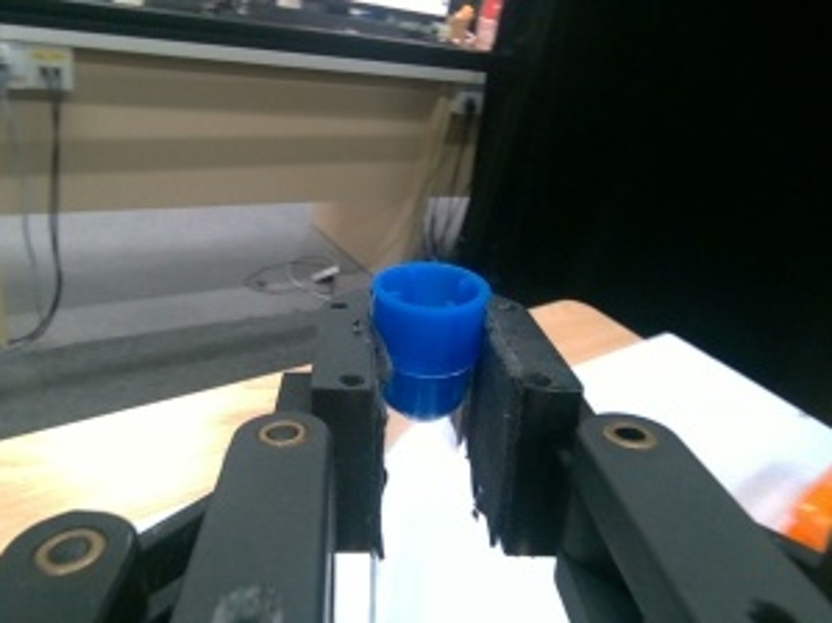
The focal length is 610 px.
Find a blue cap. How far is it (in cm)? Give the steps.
Location: (416, 329)
Opposite edges: (382, 340), (480, 340)
Size in pixels = 480 - 382 = 98 px
Physical size ≈ 1.6 cm
Depth = focal length * physical size / size in pixels = 610 * 1.6 / 98 = 10.0 cm
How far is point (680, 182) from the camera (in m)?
1.15
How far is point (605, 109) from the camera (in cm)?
126.7
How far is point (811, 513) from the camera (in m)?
0.31
